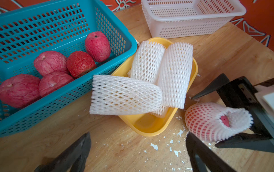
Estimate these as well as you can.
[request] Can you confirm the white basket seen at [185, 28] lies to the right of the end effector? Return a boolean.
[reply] True
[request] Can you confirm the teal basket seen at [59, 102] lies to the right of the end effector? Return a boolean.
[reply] False
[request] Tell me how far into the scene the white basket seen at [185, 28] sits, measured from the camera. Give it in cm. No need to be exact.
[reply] 35 centimetres.
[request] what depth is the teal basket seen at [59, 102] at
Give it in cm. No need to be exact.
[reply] 21 centimetres.
